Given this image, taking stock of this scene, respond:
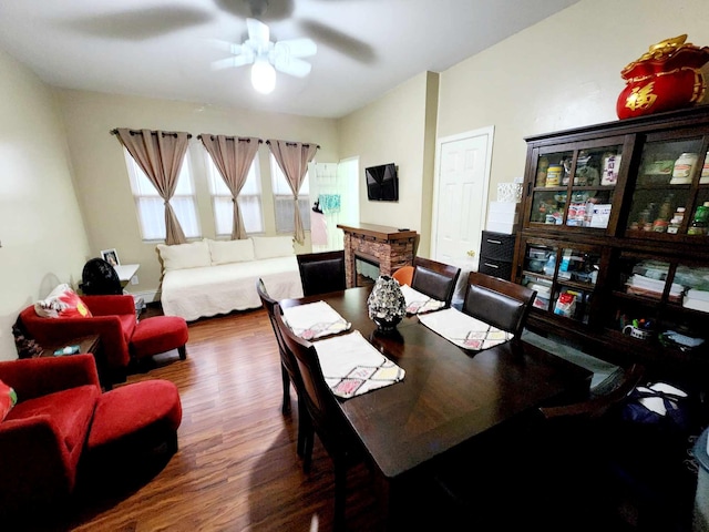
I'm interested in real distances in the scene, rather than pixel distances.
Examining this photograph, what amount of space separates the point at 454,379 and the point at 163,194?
4253 mm

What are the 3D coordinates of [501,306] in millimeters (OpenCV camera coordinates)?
(828, 228, 1592)

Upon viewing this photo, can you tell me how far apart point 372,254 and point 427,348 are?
238 centimetres

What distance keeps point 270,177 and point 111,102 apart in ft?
6.66

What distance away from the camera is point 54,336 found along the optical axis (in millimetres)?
2057

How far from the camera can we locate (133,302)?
2662 millimetres

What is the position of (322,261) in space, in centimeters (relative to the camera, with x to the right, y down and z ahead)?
(-27, -4, 237)

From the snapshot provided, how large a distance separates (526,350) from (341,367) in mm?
859

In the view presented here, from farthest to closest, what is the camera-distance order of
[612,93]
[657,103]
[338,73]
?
[338,73]
[612,93]
[657,103]

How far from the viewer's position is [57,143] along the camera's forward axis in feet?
10.1

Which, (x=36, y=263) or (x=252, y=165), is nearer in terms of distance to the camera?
(x=36, y=263)

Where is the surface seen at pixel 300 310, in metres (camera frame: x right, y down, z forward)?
(-0.33, 0.28, 1.76)

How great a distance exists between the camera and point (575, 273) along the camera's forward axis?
1854 mm

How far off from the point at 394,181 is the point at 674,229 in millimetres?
2567

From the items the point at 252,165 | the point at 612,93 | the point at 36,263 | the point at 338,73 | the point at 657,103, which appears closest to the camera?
the point at 657,103

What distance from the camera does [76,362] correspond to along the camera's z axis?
62.4 inches

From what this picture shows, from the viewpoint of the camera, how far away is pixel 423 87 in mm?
2975

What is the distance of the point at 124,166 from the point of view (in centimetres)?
363

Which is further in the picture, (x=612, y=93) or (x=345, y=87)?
(x=345, y=87)

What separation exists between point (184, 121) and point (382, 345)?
13.6 ft

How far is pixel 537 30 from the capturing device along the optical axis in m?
2.14

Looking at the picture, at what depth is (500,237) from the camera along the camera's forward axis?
240 cm

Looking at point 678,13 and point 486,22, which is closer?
point 678,13
